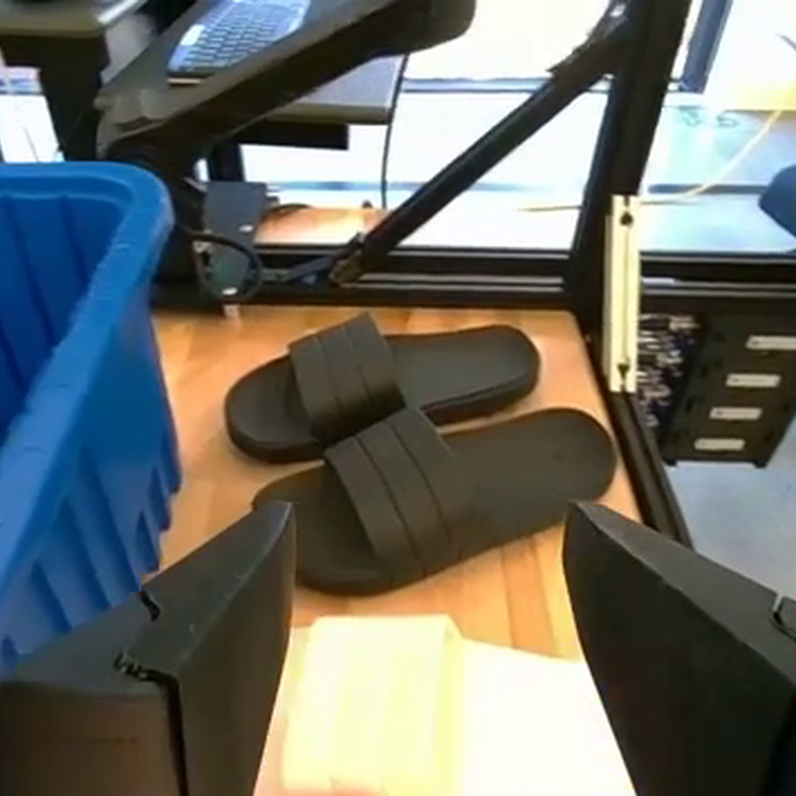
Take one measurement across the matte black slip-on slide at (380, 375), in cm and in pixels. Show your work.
Physical size ≈ 24.7 cm
Endpoints: (224, 416), (526, 338)
Size in pixels = sqrt((526 - 224)^2 + (416 - 338)^2) = 312 px
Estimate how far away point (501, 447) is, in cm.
48.5
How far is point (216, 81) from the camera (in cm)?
55.2
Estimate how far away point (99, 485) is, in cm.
32.9
